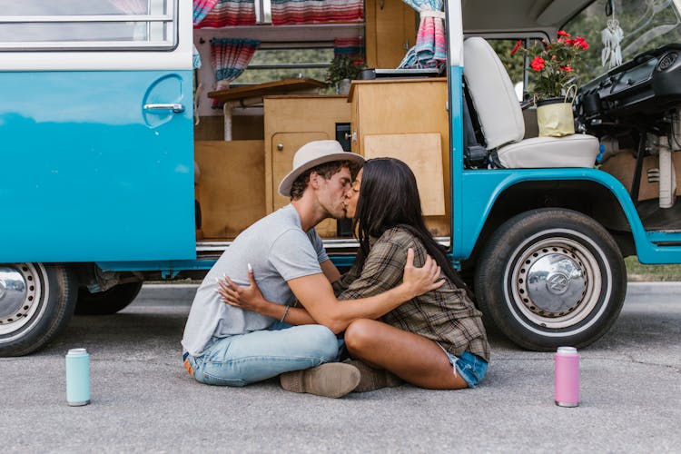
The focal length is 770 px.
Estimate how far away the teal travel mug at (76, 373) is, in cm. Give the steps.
Endpoints: (76, 348), (78, 406)
Real size ≈ 25.1 cm
Apparent size = √((78 − 76)² + (406 − 348)²) = 58 px
Distance from the camera = focal length × real size / apparent size = 770 × 25.1 / 58 = 333.2 cm
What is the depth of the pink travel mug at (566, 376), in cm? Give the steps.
Endpoints: (567, 346), (566, 407)
Real size ≈ 25.6 cm
Apparent size = √((567 − 566)² + (407 − 346)²) = 61 px
Distance from the camera = focal length × real size / apparent size = 770 × 25.6 / 61 = 323.1 cm
